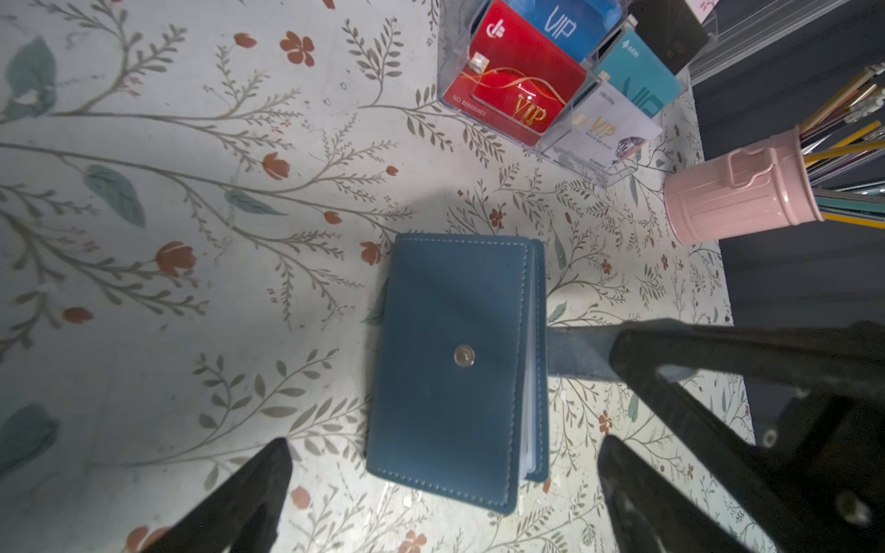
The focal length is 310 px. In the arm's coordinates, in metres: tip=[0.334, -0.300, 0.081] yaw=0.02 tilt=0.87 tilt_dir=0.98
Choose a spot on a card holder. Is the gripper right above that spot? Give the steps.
Card holder: at (459, 425)
Spot straight below the gripper: (367, 421)
Gap right in the image ≈ 0.026 m
Gap up in the image ≈ 0.001 m
Image right, in the arm's axes = (cos(yaw), sin(yaw)) = (cos(0.02), sin(0.02)) = (1.000, 0.020)
Image up, in the arm's axes = (-sin(yaw), cos(yaw)) = (-0.020, 1.000)
Move = gap right × image right + gap up × image up = 0.026 × (1.000, 0.020) + 0.001 × (-0.020, 1.000) = (0.026, 0.002) m
Goal = tip + move = (0.334, -0.300) + (0.026, 0.002) = (0.360, -0.298) m
Length of the move = √(0.026² + 0.002²) = 0.026 m
Lined up (within 0.02 m)? 0.026 ≥ 0.02, so no
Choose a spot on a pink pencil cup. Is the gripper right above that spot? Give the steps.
Pink pencil cup: at (745, 192)
Spot straight below the gripper: (367, 421)
Gap right in the image ≈ 0.373 m
Gap up in the image ≈ 0.177 m
Image right, in the arm's axes = (cos(yaw), sin(yaw)) = (cos(0.02), sin(0.02)) = (1.000, 0.020)
Image up, in the arm's axes = (-sin(yaw), cos(yaw)) = (-0.020, 1.000)
Move = gap right × image right + gap up × image up = 0.373 × (1.000, 0.020) + 0.177 × (-0.020, 1.000) = (0.369, 0.184) m
Goal = tip + move = (0.334, -0.300) + (0.369, 0.184) = (0.703, -0.116) m
Length of the move = √(0.369² + 0.184²) = 0.412 m
Lined up (within 0.02 m)? 0.412 ≥ 0.02, so no
